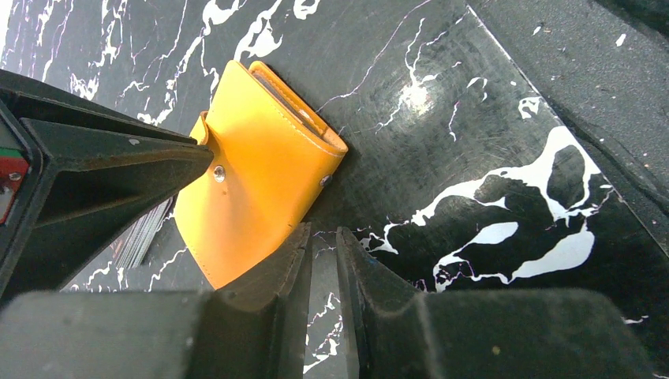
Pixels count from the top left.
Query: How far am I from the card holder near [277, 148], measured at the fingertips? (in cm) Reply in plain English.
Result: I estimate 4.2 cm.
